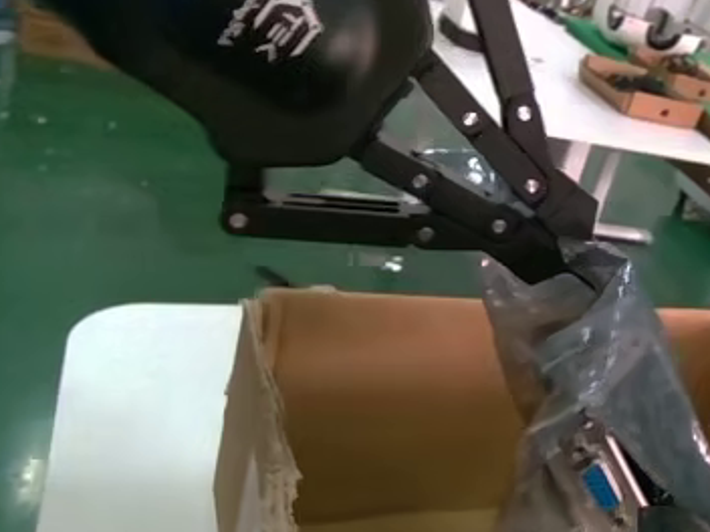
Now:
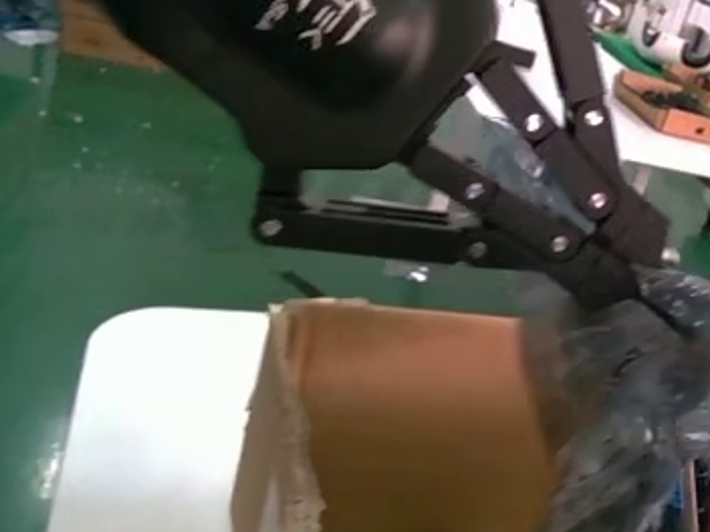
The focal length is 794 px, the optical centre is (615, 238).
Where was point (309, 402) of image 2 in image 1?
[283, 382]
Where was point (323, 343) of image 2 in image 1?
[295, 328]
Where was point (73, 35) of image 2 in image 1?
[31, 35]
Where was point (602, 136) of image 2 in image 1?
[532, 129]
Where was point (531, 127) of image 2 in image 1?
[468, 123]
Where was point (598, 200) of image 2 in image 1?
[531, 186]
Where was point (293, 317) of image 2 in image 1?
[266, 304]
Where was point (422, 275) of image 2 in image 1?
[397, 264]
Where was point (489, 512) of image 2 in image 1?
[461, 484]
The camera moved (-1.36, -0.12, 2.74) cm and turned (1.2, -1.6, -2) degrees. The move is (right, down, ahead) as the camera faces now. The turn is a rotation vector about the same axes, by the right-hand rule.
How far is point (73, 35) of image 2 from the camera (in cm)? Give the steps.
Match in image 1: (31, 35)
Lens distortion: too large to triangulate
Depth by eye ~ 290.8 cm
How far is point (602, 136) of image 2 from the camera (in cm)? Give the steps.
Match in image 1: (532, 129)
Lens distortion: small
Corrected for the turn = (532, 129) rotated by (-1.2, 1.6, 2) degrees = (558, 144)
Parallax in x = 558 - 602 = -44 px
Pixels from centre = 558 - 615 = -57 px
Depth = (focal length * move right - pixels from centre * move ahead) / parallax = (794 * (-1.36) - (-57) * 2.74) / (-44) = (-1079.84 - (-156.18)) / (-44) = -923.66 / (-44) = 21.0 cm
